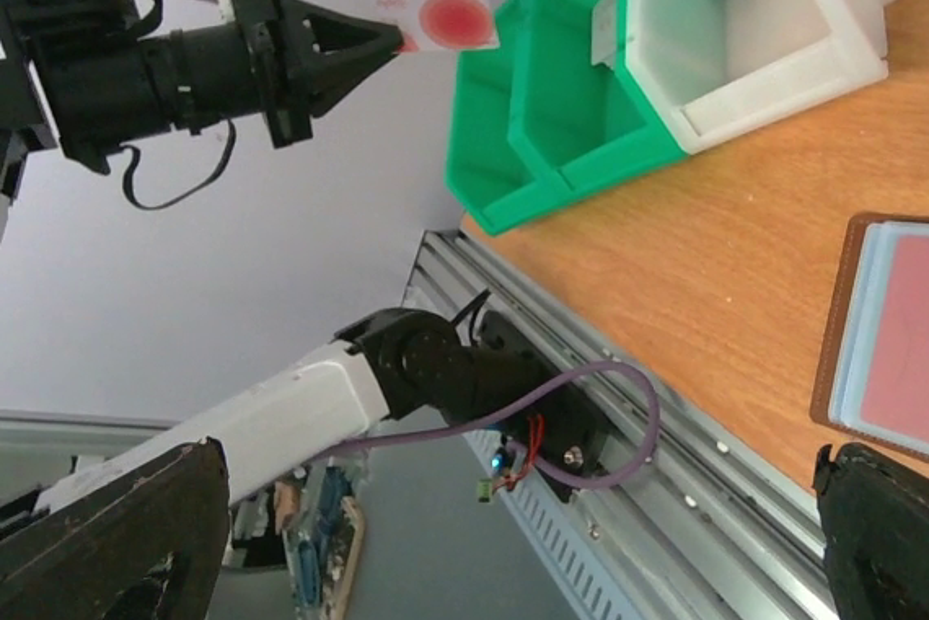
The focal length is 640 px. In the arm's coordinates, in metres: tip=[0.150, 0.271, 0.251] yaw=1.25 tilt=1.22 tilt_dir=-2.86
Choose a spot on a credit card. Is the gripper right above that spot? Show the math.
Credit card: pixel (444, 22)
Where the gripper would land: right of the picture
Error right in the picture ≈ -0.233 m
Error up in the picture ≈ 0.326 m
Picture right, in the arm's axes = (cos(yaw), sin(yaw)) = (cos(1.25), sin(1.25)) = (0.315, 0.949)
Picture up, in the arm's axes = (-sin(yaw), cos(yaw)) = (-0.949, 0.315)
Move = error right × picture right + error up × picture up = -0.233 × (0.315, 0.949) + 0.326 × (-0.949, 0.315) = (-0.383, -0.118) m
Goal = tip + move = (0.150, 0.271) + (-0.383, -0.118) = (-0.233, 0.153) m
Distance to move = √((-0.383)² + (-0.118)²) = 0.401 m
Lined up (within 0.02 m)? 0.401 ≥ 0.02, so no
